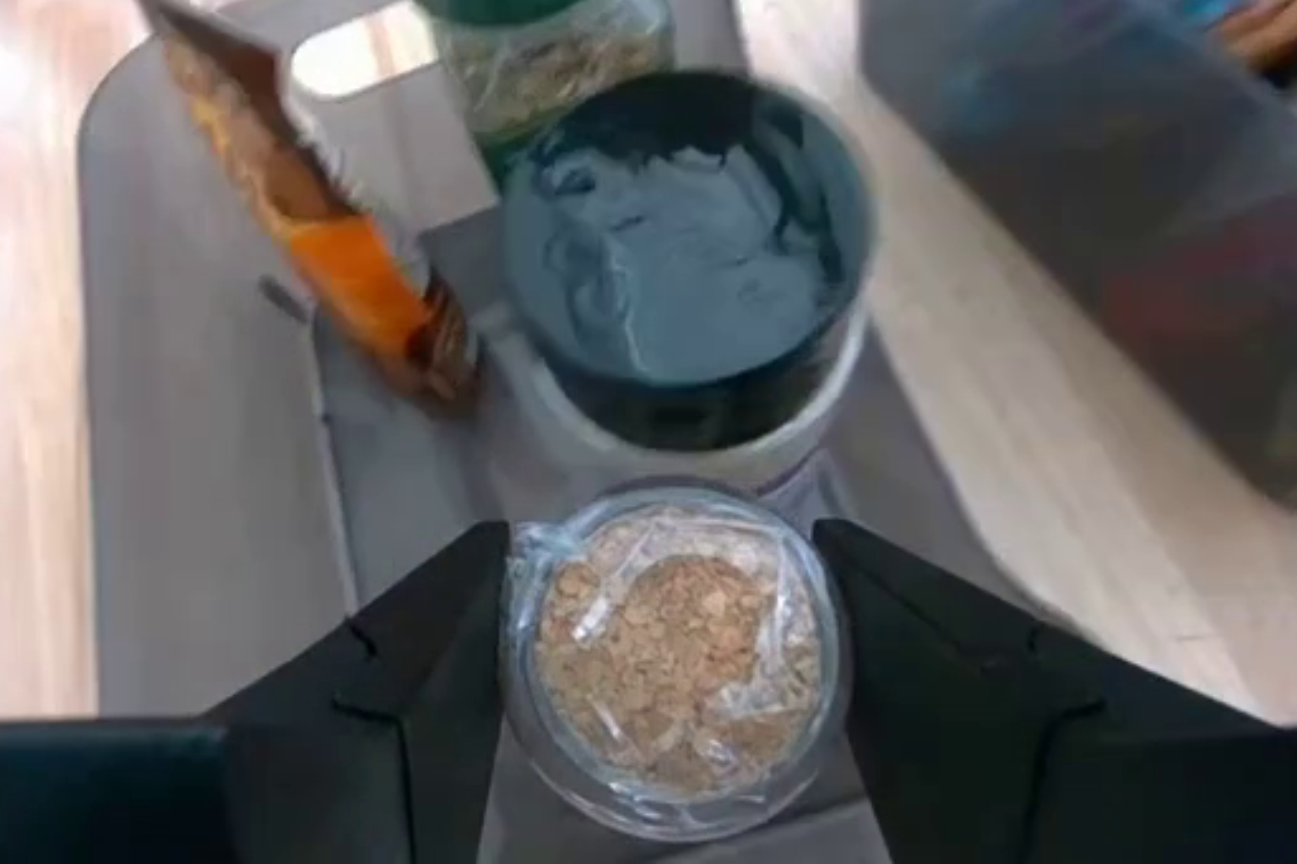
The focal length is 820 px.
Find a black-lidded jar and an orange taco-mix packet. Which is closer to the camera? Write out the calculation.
Black-lidded jar: at (690, 231), depth: about 9.8 cm
Orange taco-mix packet: at (312, 231), depth: about 14.3 cm
Compare the depths: 9.8 < 14.3
Closer to the camera: black-lidded jar
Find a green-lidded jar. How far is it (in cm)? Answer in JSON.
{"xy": [523, 3], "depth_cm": 13.0}
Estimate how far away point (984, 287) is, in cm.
20.7
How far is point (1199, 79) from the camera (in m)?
0.133
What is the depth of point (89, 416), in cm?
24.5
